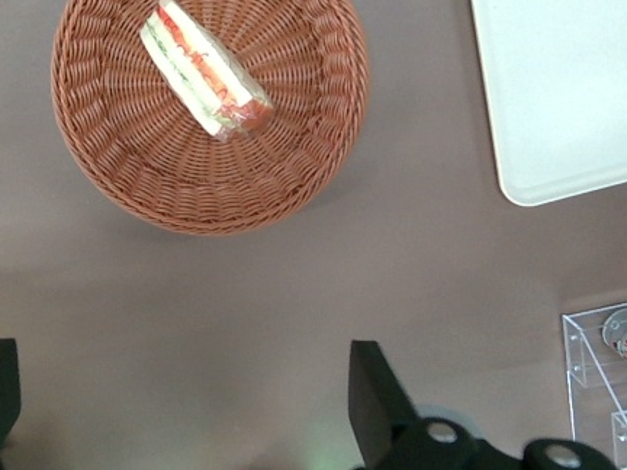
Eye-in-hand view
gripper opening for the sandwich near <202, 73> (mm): 58
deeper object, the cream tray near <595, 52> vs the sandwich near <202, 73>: cream tray
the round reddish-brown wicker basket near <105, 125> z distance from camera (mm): 564
